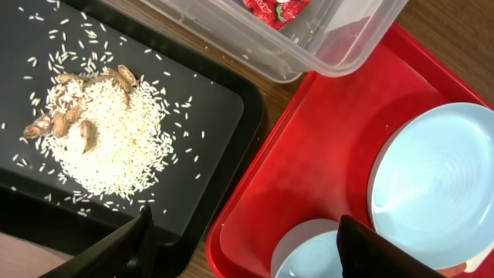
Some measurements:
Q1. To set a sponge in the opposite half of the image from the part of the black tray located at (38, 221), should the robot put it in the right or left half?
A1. Right

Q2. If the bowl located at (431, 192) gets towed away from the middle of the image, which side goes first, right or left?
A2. Right

